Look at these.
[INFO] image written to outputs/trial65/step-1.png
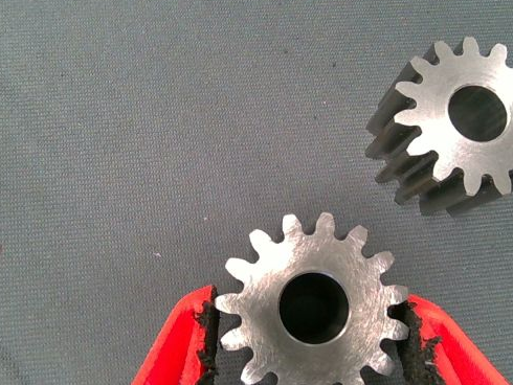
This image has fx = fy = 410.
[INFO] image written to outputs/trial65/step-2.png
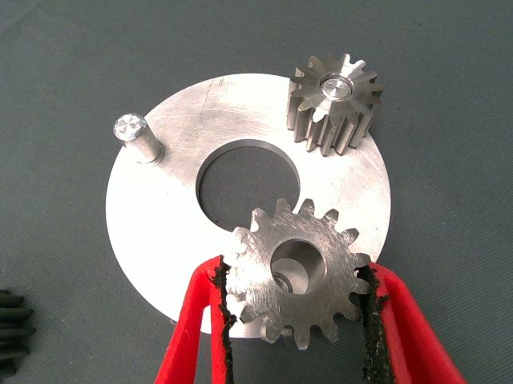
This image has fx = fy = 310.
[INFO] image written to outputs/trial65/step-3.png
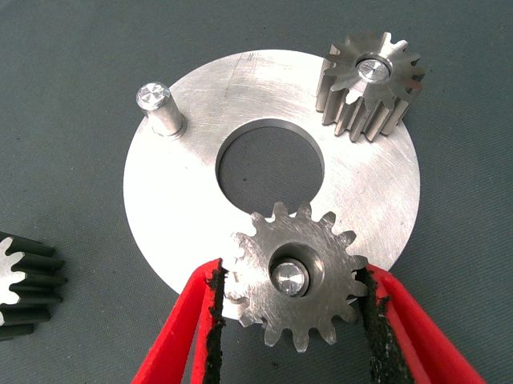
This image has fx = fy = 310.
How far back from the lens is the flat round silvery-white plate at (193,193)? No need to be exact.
Around 14 cm.
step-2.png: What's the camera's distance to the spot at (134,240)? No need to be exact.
Roughly 14 cm.
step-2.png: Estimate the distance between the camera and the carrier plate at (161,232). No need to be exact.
About 14 cm.
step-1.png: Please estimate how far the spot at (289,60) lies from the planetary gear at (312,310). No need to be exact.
Somewhere around 7 cm.
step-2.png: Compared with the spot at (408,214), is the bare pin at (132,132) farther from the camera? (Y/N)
N.
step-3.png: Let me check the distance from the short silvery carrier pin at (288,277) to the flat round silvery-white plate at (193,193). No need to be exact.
That's roughly 6 cm.
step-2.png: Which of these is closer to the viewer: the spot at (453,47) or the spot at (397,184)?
The nearer one is the spot at (397,184).
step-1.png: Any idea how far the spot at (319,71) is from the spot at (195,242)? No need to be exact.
About 6 cm, straight-line.
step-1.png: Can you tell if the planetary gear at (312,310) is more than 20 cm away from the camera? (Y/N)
N.
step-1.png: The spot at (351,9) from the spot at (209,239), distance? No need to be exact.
About 8 cm.
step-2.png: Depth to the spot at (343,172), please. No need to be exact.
About 15 cm from the camera.
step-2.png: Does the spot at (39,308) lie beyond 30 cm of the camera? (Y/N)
N.
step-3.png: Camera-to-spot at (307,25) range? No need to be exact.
18 cm, roughly.
